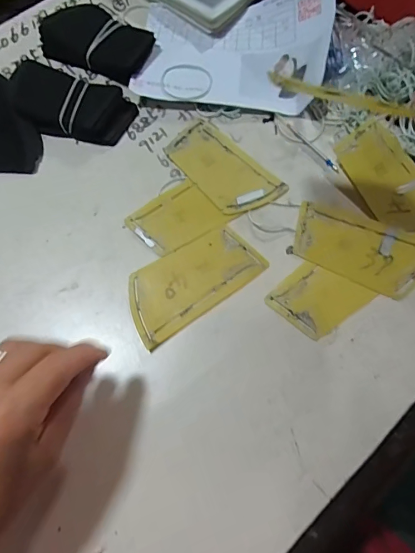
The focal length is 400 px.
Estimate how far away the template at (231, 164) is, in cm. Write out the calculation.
Edges: (178, 134), (264, 205)
Physical span ≈ 10.8 cm
Apparent span = √((264 − 178)² + (205 − 134)²) = 112 px
Distance from the camera = focal length × physical span / apparent span = 400 × 10.8 / 112 = 38.6 cm
